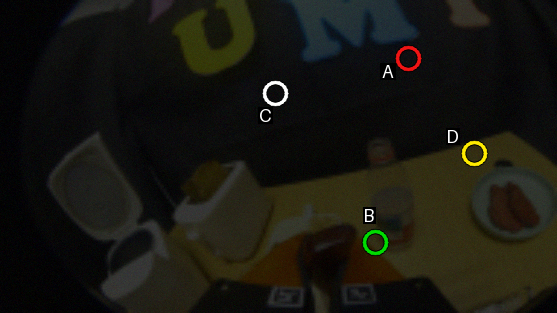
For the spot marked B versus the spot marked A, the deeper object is the spot marked A.
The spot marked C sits 54.9 cm from the camera.
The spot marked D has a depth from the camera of 32.3 cm.
